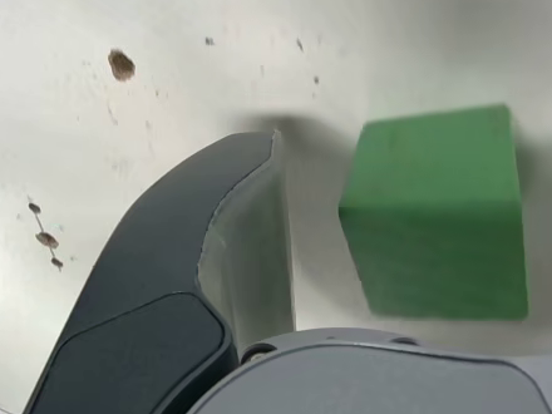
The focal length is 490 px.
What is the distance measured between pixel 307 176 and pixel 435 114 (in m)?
0.047

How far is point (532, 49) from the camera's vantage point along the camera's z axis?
0.117 meters

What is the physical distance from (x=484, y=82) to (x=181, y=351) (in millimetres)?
103

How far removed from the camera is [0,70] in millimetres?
173

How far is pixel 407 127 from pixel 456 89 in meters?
0.016

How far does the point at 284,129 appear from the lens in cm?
15.4

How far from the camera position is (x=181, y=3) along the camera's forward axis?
5.35 inches

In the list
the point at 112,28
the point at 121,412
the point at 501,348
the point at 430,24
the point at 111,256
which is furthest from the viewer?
the point at 501,348

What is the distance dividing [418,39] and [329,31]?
2.3 centimetres

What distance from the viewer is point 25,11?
153mm

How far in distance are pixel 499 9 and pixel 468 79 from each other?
19 mm

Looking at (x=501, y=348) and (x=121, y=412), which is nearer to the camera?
(x=121, y=412)

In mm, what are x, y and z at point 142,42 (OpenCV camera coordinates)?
(-41, -51, 148)

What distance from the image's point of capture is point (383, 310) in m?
0.133

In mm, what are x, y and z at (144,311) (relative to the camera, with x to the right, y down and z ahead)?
(-20, 16, 74)

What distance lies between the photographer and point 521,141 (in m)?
0.133

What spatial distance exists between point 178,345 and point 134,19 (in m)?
0.110

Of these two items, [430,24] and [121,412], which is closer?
[121,412]

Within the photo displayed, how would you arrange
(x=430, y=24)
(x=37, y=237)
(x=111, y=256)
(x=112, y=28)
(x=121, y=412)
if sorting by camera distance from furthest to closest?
(x=37, y=237), (x=112, y=28), (x=430, y=24), (x=111, y=256), (x=121, y=412)

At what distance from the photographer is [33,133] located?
0.624 ft

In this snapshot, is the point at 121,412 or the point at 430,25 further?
the point at 430,25

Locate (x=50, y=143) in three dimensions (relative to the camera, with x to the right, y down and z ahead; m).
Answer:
(-0.089, -0.025, 0.191)

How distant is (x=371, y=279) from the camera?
126mm
